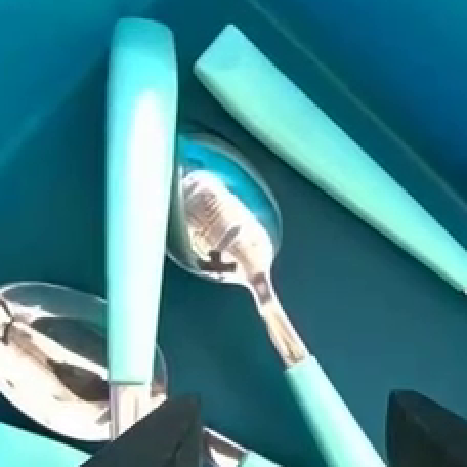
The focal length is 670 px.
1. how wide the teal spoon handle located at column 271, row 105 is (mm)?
~17 millimetres
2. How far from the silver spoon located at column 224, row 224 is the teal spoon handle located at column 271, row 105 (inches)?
~1.4 inches
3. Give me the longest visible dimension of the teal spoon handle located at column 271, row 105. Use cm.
~10.9 centimetres
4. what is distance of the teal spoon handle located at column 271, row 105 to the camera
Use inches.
~7.6 inches
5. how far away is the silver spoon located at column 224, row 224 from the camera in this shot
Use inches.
~7.7 inches
